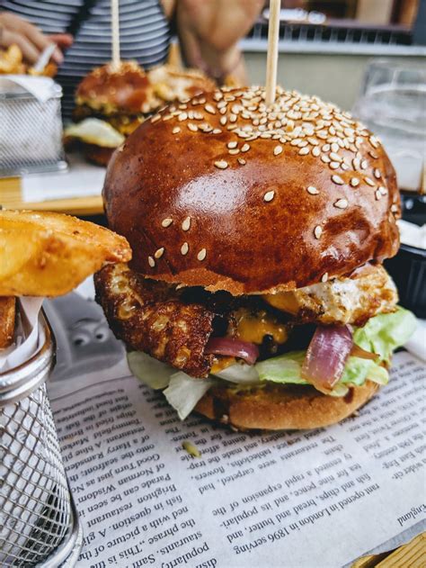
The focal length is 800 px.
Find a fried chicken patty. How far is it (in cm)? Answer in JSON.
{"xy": [229, 315], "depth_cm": 30.6}
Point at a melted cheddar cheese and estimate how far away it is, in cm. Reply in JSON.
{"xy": [259, 327], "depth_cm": 30.8}
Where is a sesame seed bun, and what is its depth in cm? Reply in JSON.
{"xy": [252, 193], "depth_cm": 28.0}
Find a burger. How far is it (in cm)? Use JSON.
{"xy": [254, 260], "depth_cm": 27.9}
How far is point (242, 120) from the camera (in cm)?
30.6
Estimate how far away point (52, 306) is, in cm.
38.6
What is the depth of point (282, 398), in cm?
30.8
